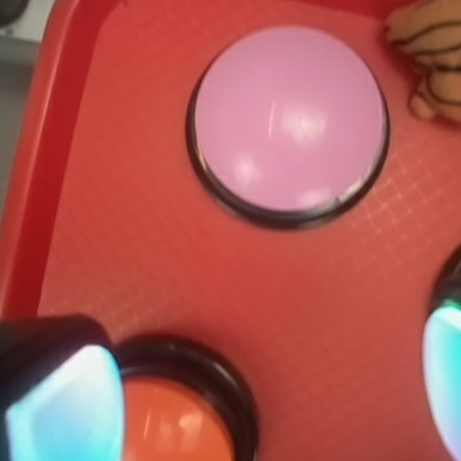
The pink button: which way does the red tray near (114, 235) have to move to get there, right or left? Right
Direction in the image for moving the pink button to the red tray near (114, 235)? Answer up or down. Down
Is the 10 cm finger gap too small to fit the pink button? No
